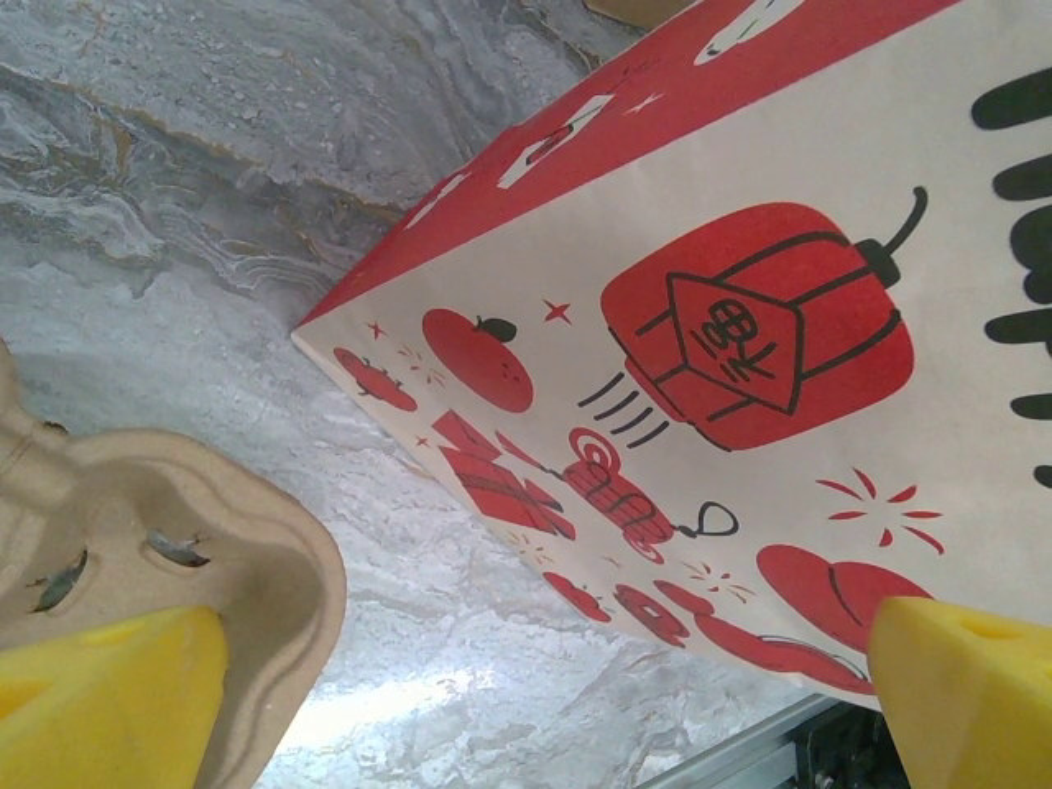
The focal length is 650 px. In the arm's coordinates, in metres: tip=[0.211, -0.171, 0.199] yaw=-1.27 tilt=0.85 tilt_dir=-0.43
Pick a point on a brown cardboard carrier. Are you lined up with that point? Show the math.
Brown cardboard carrier: at (140, 516)
Spot straight below the gripper: (275, 557)
Error right in the image ≈ -0.036 m
Error up in the image ≈ 0.012 m
Image right, in the arm's axes = (cos(yaw), sin(yaw)) = (cos(-1.27), sin(-1.27)) = (0.296, -0.955)
Image up, in the arm's axes = (-sin(yaw), cos(yaw)) = (0.955, 0.296)
Move = error right * image right + error up * image up = -0.036 * (0.296, -0.955) + 0.012 * (0.955, 0.296) = (0.001, 0.038) m
Goal = tip + move = (0.211, -0.171) + (0.001, 0.038) = (0.212, -0.133) m
Length of the move = sqrt(0.001^2 + 0.038^2) = 0.038 m
Lined up (within 0.02 m)? 0.038 >= 0.02, so no
